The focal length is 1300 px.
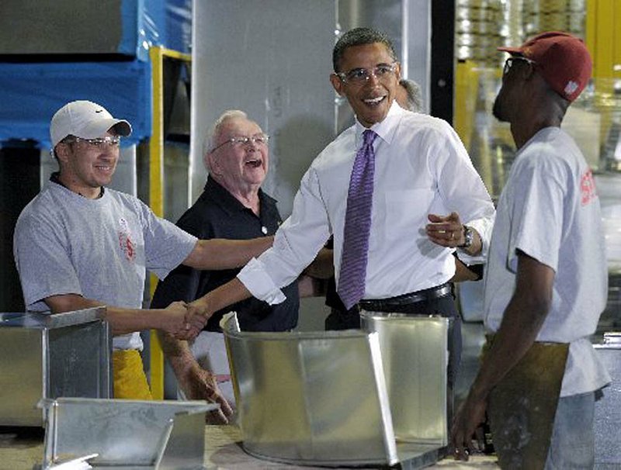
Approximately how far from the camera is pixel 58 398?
9.00 ft

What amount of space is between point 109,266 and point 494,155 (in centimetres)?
206

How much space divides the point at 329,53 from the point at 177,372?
166 cm

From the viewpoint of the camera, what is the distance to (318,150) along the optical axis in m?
5.30

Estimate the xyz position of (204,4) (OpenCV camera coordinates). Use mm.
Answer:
(-435, -947, 5348)

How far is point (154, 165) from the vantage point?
5113 millimetres

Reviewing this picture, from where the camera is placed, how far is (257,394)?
2596 millimetres

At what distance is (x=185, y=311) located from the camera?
12.5 ft

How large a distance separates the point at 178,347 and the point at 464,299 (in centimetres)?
136

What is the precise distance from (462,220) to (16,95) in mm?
2252

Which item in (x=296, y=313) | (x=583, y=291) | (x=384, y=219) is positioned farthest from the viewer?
(x=296, y=313)

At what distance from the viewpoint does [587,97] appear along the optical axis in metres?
5.16

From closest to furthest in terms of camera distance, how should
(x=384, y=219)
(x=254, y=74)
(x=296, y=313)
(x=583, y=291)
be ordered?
(x=583, y=291), (x=384, y=219), (x=296, y=313), (x=254, y=74)

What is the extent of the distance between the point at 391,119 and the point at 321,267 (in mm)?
892

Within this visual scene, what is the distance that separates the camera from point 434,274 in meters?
3.53

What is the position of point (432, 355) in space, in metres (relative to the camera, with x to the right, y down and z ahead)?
(0.25, 0.24, 2.62)

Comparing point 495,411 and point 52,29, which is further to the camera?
point 52,29

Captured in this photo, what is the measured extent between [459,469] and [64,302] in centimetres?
137

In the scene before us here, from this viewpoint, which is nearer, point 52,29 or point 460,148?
point 460,148

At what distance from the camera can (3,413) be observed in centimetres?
287

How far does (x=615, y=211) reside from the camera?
16.6ft

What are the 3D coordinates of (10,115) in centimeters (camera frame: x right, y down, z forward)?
(-115, -46, 500)

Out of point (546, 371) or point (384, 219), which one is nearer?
point (546, 371)
